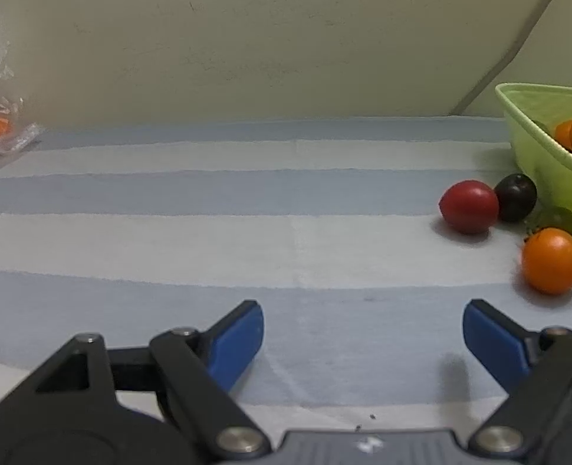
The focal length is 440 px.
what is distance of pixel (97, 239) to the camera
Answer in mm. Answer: 253 mm.
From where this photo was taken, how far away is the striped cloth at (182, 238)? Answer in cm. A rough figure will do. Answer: 25 cm.
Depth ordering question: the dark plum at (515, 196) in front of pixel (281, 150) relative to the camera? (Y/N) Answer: Y.
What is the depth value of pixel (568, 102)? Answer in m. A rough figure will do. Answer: 0.29 m.
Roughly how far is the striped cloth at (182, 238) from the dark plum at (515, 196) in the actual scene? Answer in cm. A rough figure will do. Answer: 19 cm.
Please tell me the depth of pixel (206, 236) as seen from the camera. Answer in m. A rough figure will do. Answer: 0.25 m.
